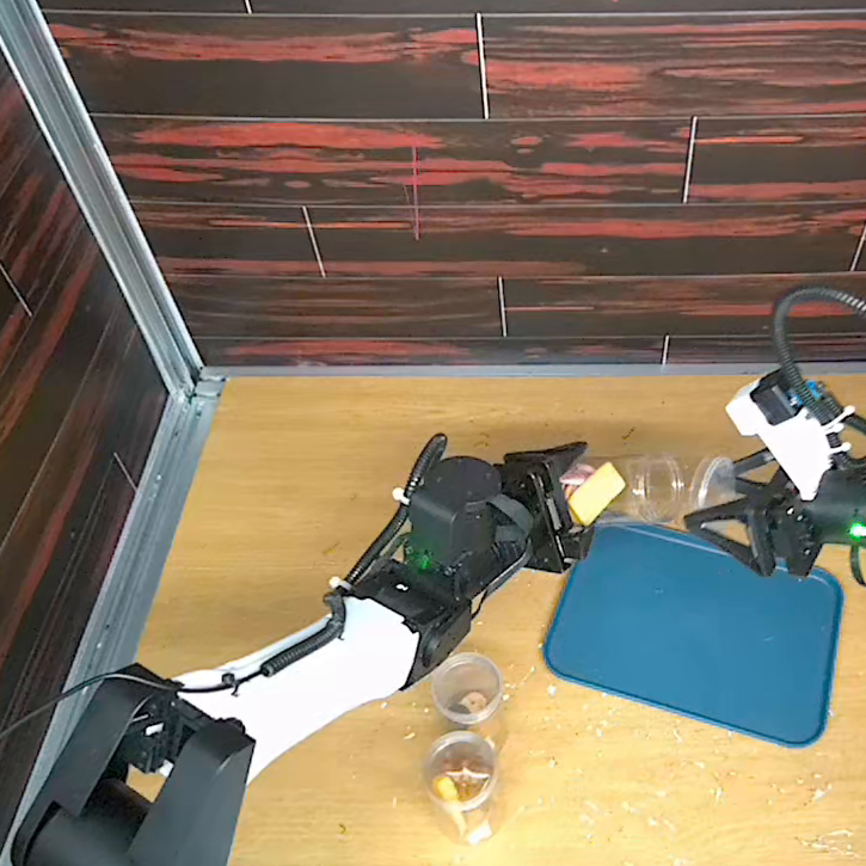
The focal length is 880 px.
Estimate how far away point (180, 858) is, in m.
0.435
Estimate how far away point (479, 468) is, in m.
0.681
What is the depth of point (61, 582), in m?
0.974
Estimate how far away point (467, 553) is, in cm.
67.7
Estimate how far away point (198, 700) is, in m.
0.480
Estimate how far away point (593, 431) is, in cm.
114.9
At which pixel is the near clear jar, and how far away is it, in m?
(462, 769), 0.791 m
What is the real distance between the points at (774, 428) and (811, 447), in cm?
3.1
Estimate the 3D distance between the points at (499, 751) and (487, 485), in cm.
35.6
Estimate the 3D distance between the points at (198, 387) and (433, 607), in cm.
74.0
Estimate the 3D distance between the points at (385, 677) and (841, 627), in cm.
54.5
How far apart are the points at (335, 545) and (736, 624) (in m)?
0.478
